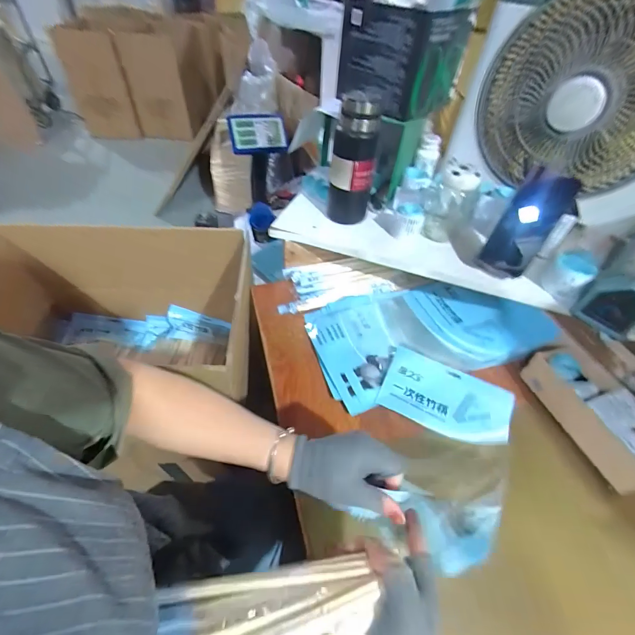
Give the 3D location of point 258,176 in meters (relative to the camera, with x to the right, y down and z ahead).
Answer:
(-0.288, -0.684, 1.614)

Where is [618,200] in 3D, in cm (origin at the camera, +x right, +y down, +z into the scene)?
(54.2, -21.0, 59.8)

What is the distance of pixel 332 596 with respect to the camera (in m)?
0.255

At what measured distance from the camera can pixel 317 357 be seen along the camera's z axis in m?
0.583

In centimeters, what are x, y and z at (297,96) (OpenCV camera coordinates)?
(-8.5, -93.4, 140.5)

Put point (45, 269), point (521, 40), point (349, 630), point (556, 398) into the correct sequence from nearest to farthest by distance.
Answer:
point (349, 630)
point (556, 398)
point (521, 40)
point (45, 269)

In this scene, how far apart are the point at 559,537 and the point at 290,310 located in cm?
55.7

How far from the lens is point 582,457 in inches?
19.59

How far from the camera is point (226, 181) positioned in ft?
5.537

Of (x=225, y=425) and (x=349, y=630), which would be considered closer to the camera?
(x=349, y=630)

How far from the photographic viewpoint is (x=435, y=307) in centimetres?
66.6

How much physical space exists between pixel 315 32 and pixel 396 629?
1.565m

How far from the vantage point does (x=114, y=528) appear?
0.722ft

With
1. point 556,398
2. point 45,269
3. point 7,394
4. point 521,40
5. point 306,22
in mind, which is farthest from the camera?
point 306,22

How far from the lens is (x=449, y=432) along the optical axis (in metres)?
0.499

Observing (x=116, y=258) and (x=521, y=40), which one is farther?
(x=116, y=258)

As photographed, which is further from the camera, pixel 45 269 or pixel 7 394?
pixel 45 269

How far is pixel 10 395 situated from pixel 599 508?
689mm

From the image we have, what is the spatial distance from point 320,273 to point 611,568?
628mm

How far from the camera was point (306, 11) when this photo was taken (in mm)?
1202

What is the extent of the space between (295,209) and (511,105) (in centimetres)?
46.3

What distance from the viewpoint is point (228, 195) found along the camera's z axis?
1722 millimetres

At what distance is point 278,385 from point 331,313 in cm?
18.1
